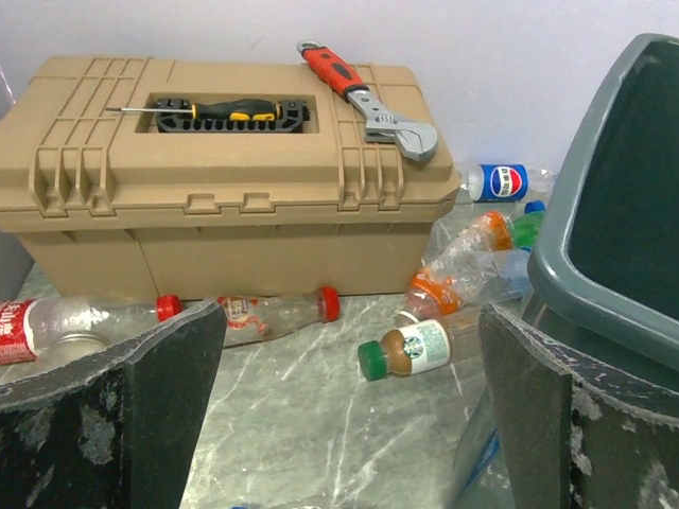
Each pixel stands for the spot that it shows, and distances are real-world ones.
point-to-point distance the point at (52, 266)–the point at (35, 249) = 1.1 inches
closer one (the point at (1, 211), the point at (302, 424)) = the point at (1, 211)
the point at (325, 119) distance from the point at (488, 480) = 13.8 inches
